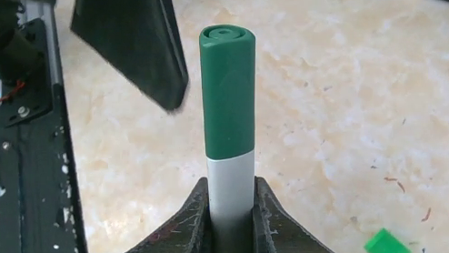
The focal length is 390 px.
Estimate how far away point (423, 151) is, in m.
0.389
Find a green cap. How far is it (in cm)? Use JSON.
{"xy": [225, 41], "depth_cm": 8.1}
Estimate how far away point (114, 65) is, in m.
0.151
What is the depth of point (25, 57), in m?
0.547
